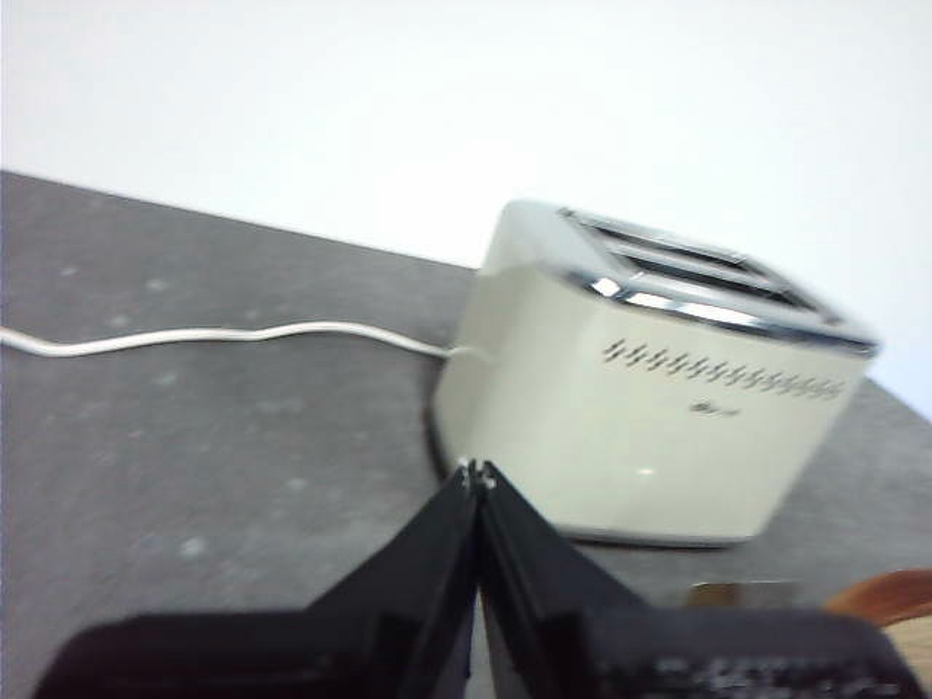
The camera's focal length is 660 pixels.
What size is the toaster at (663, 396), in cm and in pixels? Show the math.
Real size: about 24.5 cm
Opposite edges: (461, 321), (812, 452)
Apparent size = sqrt((812 - 461)^2 + (452 - 321)^2) = 375 px
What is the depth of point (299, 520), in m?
0.378
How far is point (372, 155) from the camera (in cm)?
74.3
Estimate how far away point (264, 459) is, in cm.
41.2
